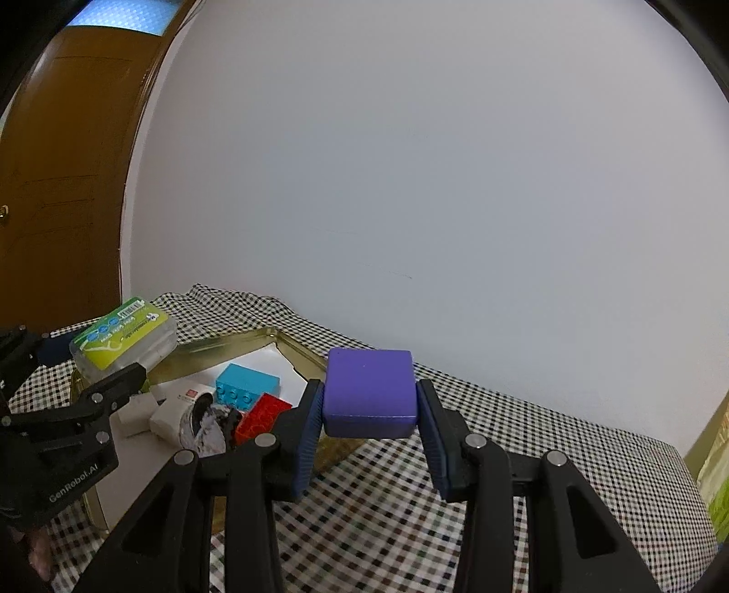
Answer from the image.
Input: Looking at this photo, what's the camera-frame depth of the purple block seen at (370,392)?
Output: 11.3cm.
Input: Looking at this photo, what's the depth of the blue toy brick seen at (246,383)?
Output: 26.7cm.
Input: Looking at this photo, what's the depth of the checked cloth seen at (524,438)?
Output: 31.1cm.
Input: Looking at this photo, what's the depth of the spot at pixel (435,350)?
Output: 44.6cm.
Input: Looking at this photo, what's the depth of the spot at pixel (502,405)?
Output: 38.2cm.
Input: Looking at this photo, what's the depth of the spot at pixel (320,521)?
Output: 17.3cm.
